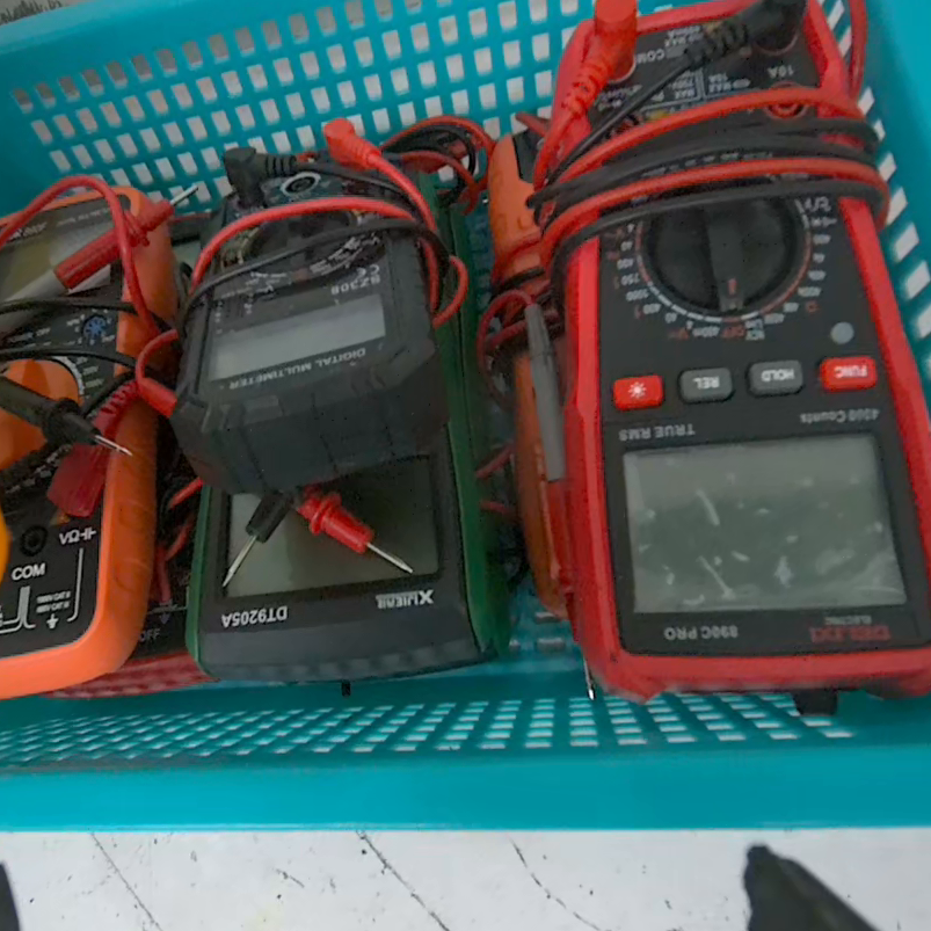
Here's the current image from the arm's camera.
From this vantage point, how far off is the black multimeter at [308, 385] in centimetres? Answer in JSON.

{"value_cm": 17.9}

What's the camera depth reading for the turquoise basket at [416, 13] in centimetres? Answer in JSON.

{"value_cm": 27.8}

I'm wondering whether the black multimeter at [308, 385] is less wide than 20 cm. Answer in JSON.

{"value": true}

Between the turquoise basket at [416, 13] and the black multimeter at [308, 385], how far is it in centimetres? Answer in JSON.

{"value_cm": 16.9}

